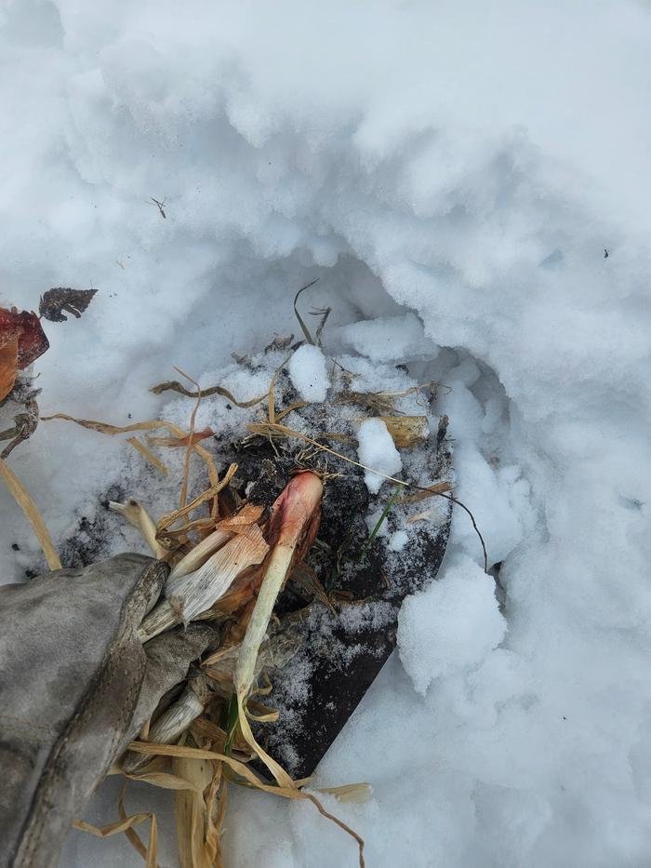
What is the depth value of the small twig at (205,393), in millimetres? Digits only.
486
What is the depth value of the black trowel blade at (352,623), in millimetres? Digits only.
494
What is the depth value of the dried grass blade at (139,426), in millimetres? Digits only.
477
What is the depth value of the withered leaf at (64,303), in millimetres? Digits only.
478
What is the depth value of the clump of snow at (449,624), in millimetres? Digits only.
484
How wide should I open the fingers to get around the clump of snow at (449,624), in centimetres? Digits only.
5.0
